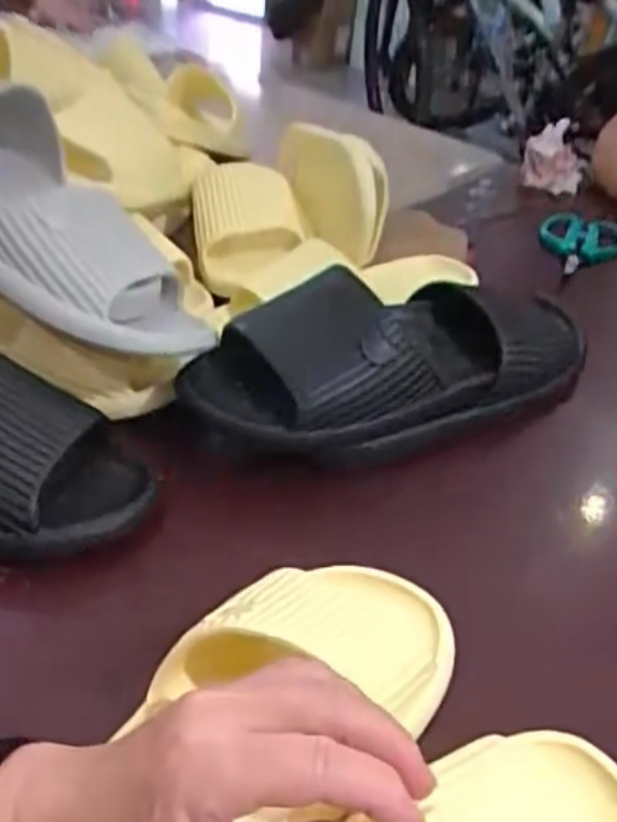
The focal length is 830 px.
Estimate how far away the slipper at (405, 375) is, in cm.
56.9
